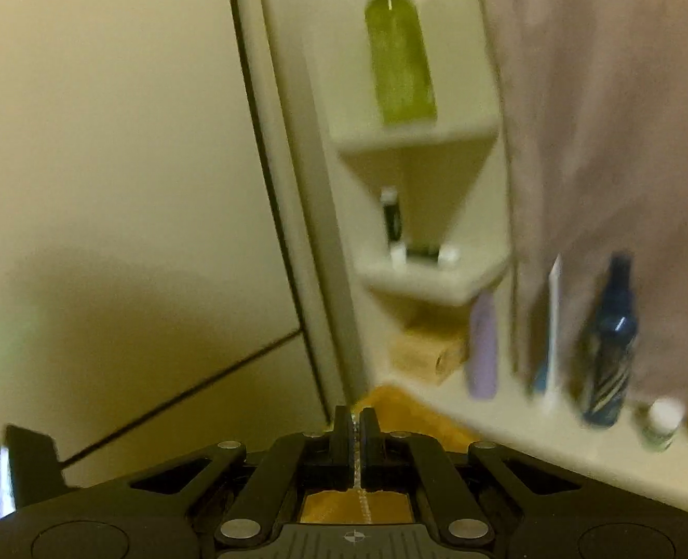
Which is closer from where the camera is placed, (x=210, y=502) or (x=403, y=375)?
(x=210, y=502)

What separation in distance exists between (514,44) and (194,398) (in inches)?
20.85

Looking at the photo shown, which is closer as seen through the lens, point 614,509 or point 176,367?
point 614,509

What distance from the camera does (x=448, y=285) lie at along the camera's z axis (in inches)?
11.88

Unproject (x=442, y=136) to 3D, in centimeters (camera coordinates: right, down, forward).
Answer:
(7.1, -10.6, 26.4)

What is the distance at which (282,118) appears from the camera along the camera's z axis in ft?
1.578

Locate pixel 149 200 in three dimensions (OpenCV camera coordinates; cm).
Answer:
(-22.1, -9.5, 39.6)

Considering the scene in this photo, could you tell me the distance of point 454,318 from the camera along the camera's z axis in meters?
0.428

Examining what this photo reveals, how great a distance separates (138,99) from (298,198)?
0.248 metres

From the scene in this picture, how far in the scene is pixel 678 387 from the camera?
0.757 ft

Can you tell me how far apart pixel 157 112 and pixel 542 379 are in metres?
0.491

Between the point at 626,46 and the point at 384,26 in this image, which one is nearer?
the point at 626,46

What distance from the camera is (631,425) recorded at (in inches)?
10.07

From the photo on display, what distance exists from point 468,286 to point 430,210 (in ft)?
0.417

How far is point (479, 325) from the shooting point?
0.329 metres

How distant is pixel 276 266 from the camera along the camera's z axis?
1.725 ft

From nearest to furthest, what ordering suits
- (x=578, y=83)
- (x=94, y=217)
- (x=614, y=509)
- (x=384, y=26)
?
(x=614, y=509), (x=578, y=83), (x=384, y=26), (x=94, y=217)

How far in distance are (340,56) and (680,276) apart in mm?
347

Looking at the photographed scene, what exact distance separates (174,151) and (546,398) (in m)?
0.472

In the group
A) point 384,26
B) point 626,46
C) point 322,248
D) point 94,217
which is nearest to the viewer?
point 626,46

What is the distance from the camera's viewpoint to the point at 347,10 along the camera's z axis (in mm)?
307

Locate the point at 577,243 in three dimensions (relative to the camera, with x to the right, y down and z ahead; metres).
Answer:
(0.193, -0.035, 0.280)

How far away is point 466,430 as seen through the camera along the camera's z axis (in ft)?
1.077
